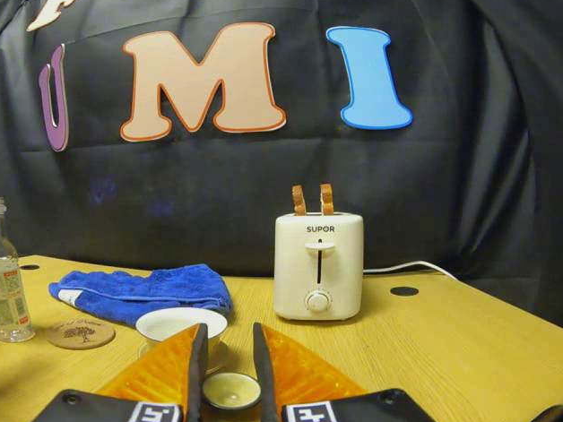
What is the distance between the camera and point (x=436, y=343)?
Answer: Approx. 285 mm.
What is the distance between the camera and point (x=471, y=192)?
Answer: Approx. 564 mm.
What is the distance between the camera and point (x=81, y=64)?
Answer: Approx. 560 mm.
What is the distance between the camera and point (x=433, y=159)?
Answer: Approx. 568 mm.
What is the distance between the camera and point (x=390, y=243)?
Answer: Approx. 607 mm.
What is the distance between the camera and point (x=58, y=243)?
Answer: Approx. 642 mm.
